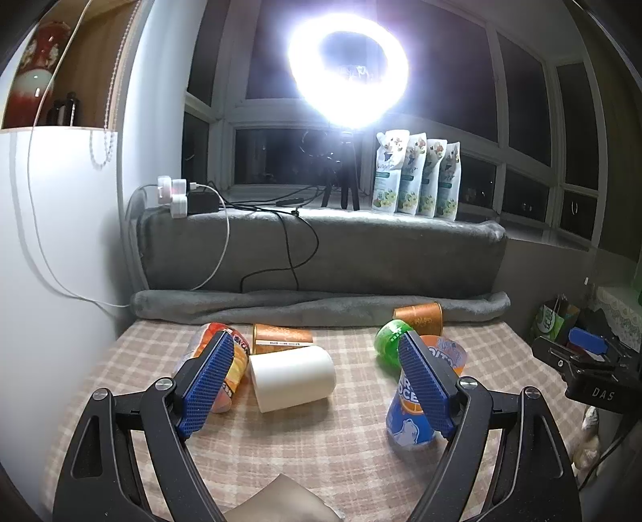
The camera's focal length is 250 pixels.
[request] Order the spot at pixel 281,154 and the spot at pixel 240,304 by distance to the camera: which is closest?
(A) the spot at pixel 240,304
(B) the spot at pixel 281,154
[reply] A
[request] From the camera, how far is the spot at pixel 250,215?
(A) 5.7 centimeters
(B) 41.6 centimeters
(C) 21.5 centimeters
(D) 11.1 centimeters
[reply] B
[request] How far is the spot at pixel 506,218 from me, looking through this camera?
(A) 120.3 centimeters
(B) 71.5 centimeters
[reply] A
[request] does the spot at pixel 370,467 exceed 12 centimeters in distance from the camera
(A) No
(B) Yes
[reply] B
[request] which is nearer, the spot at pixel 407,74 or the spot at pixel 302,182
(A) the spot at pixel 407,74
(B) the spot at pixel 302,182
[reply] A
[request] Please compute the straight-line distance between the spot at pixel 240,304 and the spot at pixel 407,74.
(A) 38.3 centimeters
(B) 59.5 centimeters
[reply] B
[request] What's the length of the vector from the spot at pixel 370,467 to the spot at pixel 250,215?
(A) 69.5 centimeters
(B) 41.2 centimeters
[reply] B
